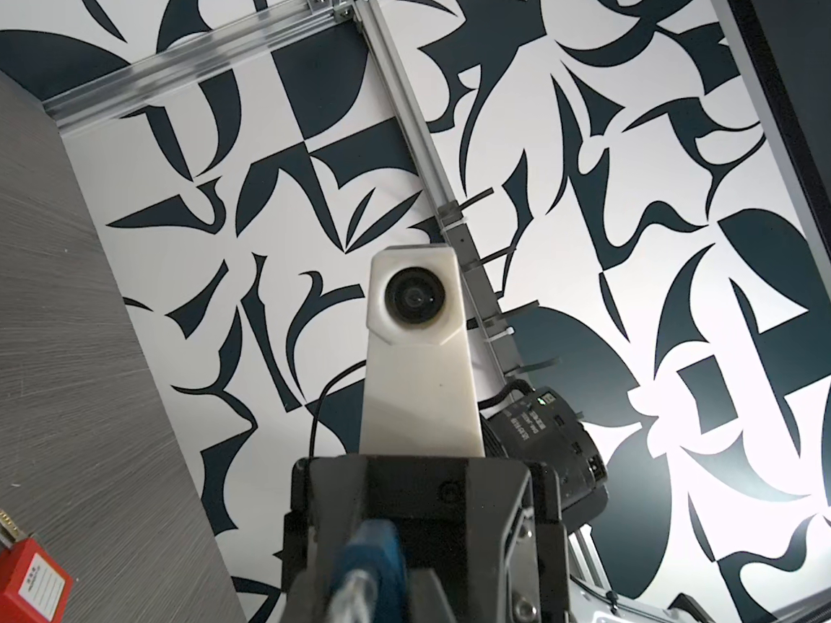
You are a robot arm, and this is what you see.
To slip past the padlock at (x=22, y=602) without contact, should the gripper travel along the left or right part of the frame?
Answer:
Right
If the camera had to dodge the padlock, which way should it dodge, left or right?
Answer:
Right
